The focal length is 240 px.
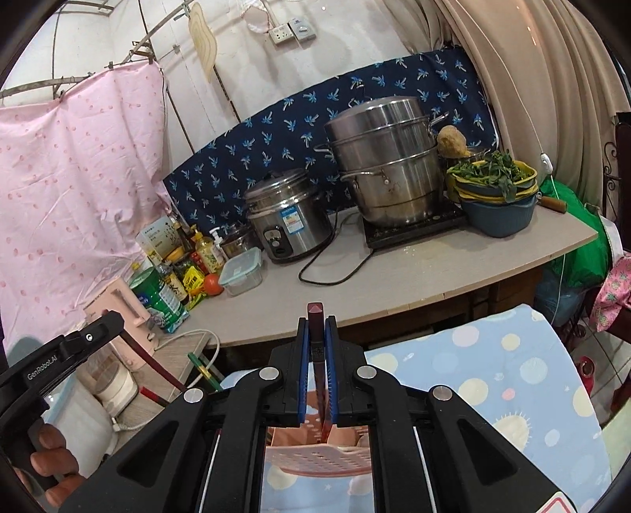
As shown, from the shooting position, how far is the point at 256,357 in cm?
59.9

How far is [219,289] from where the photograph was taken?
0.801m

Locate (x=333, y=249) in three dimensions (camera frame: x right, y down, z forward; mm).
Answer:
(51, -46, 750)

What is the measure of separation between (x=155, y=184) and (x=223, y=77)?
58.6 centimetres

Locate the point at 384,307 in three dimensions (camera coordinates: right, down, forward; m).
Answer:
(0.129, 0.082, 0.454)

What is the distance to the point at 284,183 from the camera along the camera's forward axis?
684mm

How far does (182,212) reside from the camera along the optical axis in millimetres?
1057

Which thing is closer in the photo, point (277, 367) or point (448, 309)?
point (277, 367)

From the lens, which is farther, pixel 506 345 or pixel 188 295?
pixel 188 295

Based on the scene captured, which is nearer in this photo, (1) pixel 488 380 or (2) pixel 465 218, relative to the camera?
(1) pixel 488 380

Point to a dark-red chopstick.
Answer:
(318,370)

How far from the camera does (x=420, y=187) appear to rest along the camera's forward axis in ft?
1.759

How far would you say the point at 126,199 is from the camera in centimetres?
76.2

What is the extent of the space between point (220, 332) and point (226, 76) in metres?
1.055

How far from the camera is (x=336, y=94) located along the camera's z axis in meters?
0.730

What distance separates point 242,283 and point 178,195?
0.666m

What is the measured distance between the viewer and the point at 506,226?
17.08 inches

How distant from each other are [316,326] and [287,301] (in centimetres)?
50.2
